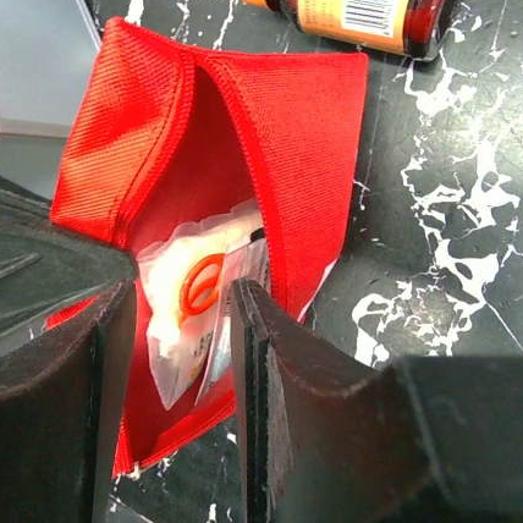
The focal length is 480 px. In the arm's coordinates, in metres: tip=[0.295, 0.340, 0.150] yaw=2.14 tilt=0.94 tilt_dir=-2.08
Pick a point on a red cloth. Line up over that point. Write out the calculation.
Red cloth: at (187, 131)
Where the gripper would land: (320, 247)
Error right in the picture: about -0.003 m
Error up in the picture: about 0.049 m
Picture right, in the arm's axes = (cos(yaw), sin(yaw)) = (cos(2.14), sin(2.14)) = (-0.539, 0.842)
Picture up, in the arm's axes = (-sin(yaw), cos(yaw)) = (-0.842, -0.539)
Move = error right * picture right + error up * picture up = -0.003 * (-0.539, 0.842) + 0.049 * (-0.842, -0.539) = (-0.040, -0.029) m
Goal = tip + move = (0.295, 0.340) + (-0.040, -0.029) = (0.255, 0.311) m
Length of the move = sqrt((-0.040)^2 + (-0.029)^2) = 0.049 m
Lined up already (within 0.02 m)? 0.049 >= 0.02, so no
